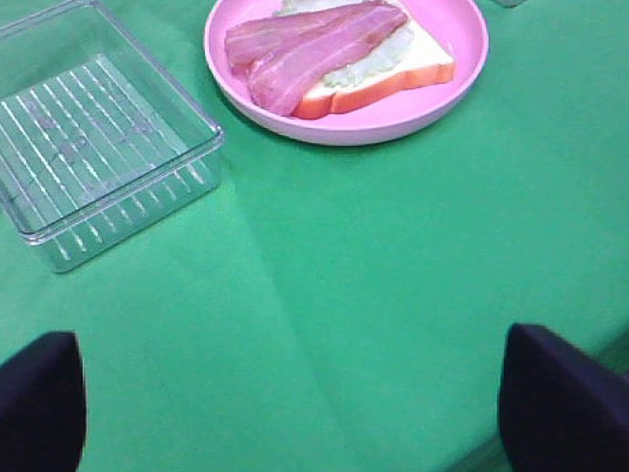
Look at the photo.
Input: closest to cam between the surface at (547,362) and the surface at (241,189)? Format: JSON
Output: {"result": "surface at (547,362)"}
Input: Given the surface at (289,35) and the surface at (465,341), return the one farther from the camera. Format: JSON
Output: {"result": "surface at (289,35)"}
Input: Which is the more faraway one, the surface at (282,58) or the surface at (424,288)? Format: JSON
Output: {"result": "surface at (282,58)"}
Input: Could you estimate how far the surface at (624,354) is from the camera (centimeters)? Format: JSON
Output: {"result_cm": 43.5}
